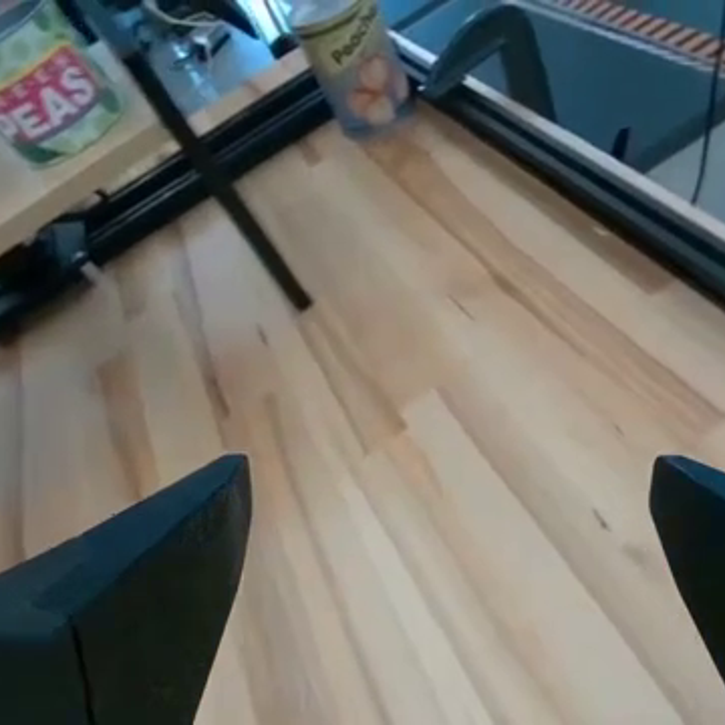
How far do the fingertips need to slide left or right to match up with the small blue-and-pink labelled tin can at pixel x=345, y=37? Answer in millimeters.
Looks like 51 mm left.
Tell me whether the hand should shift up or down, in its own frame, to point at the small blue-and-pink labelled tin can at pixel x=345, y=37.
Move up.
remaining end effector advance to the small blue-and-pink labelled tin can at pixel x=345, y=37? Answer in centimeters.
About 42.9 cm, forward only.
